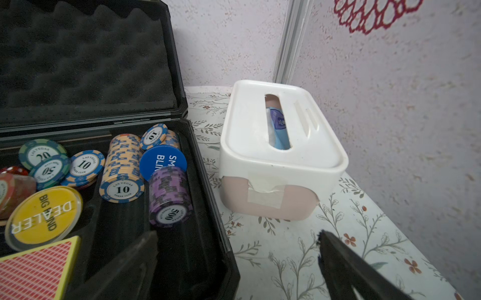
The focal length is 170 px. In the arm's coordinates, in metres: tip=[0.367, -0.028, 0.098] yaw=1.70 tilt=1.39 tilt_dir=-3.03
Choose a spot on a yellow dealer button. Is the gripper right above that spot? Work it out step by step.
Yellow dealer button: pixel (42, 220)
Where the gripper would land: (235, 270)
Error right in the picture ≈ -0.170 m
Error up in the picture ≈ 0.035 m
Picture right, in the arm's axes = (cos(yaw), sin(yaw)) = (cos(1.70), sin(1.70)) = (-0.129, 0.992)
Picture up, in the arm's axes = (-sin(yaw), cos(yaw)) = (-0.992, -0.129)
Move = error right * picture right + error up * picture up = -0.170 * (-0.129, 0.992) + 0.035 * (-0.992, -0.129) = (-0.013, -0.173) m
Goal = tip + move = (0.367, -0.028) + (-0.013, -0.173) = (0.354, -0.201) m
Distance to move = sqrt((-0.013)^2 + (-0.173)^2) = 0.173 m
Lined up (within 0.02 m)? 0.173 >= 0.02, so no
